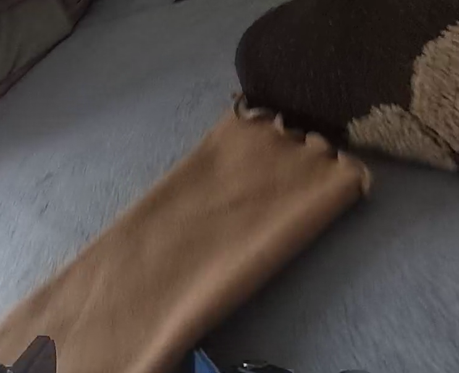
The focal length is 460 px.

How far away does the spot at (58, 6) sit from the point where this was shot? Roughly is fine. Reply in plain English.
Around 66 cm.
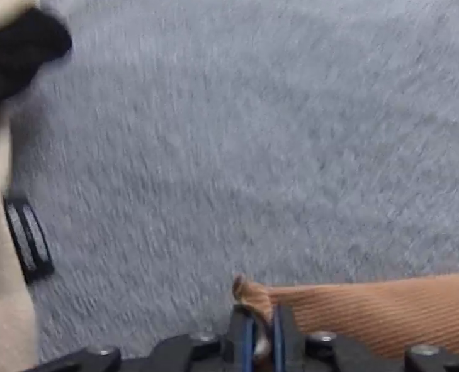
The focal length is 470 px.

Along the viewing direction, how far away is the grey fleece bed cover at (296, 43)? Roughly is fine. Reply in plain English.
Around 24 cm.
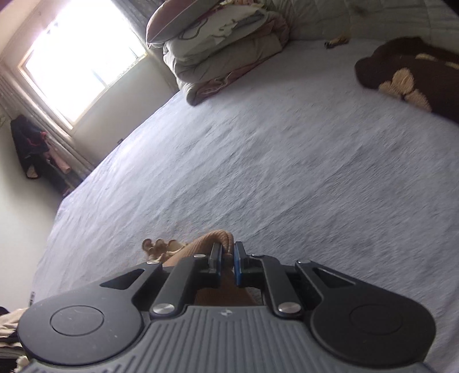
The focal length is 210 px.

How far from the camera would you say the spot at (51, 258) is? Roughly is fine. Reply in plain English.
I'd say 80 cm.
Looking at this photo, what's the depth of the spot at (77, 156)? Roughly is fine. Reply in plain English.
Roughly 207 cm from the viewpoint.
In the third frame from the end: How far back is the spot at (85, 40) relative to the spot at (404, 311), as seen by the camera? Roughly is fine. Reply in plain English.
Roughly 44 cm farther from the camera.
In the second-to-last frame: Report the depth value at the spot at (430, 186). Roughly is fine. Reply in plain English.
Roughly 20 cm.
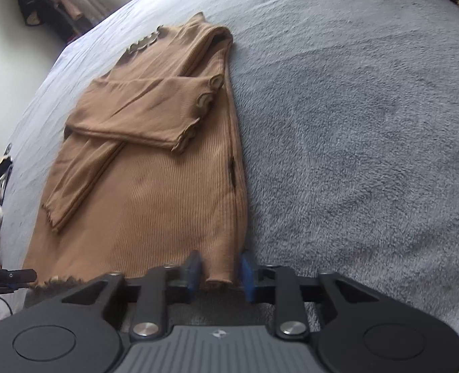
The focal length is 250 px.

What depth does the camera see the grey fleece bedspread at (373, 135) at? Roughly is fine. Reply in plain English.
It's roughly 16 cm from the lens.
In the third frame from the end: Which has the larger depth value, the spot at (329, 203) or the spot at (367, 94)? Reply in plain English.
The farther one is the spot at (367, 94).
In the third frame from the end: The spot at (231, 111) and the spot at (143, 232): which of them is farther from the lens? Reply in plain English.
I'd go with the spot at (231, 111).
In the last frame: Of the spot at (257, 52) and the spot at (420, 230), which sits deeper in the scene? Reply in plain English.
My answer is the spot at (257, 52).
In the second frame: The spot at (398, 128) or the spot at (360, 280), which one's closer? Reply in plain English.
The spot at (360, 280), by the look of it.
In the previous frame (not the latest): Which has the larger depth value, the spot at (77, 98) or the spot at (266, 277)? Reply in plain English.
Probably the spot at (77, 98).
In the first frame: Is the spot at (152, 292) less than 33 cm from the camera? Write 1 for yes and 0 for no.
1
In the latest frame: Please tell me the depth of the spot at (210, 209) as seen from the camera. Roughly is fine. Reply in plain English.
Around 18 cm.
